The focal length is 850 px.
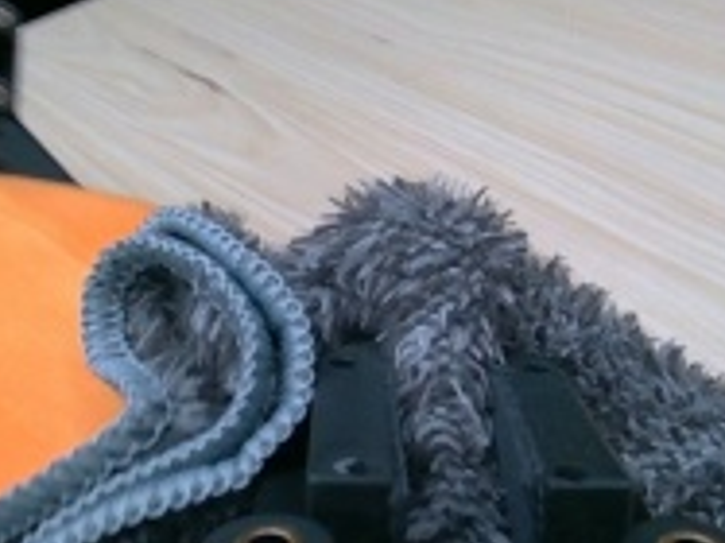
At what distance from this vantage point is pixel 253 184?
0.343m

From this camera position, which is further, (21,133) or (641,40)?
(641,40)

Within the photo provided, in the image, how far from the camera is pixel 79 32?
52.5cm

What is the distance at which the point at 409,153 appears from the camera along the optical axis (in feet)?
1.127

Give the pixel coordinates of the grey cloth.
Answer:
(610, 409)

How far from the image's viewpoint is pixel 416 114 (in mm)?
368

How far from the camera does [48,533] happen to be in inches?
3.31

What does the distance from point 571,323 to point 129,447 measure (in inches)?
2.40

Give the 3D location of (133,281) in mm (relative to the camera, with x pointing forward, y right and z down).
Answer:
(110, -30, 1)

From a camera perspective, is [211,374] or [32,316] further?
[32,316]

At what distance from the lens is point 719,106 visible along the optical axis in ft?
1.090

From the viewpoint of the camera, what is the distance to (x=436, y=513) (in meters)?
0.084

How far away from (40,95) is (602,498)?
44.7 centimetres

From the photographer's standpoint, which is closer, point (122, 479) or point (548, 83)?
point (122, 479)

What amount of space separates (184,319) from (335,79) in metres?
0.319

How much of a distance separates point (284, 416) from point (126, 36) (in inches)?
18.12

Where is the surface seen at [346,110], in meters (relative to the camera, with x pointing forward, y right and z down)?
(0.381, -0.007, -0.070)

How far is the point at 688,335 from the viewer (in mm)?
238
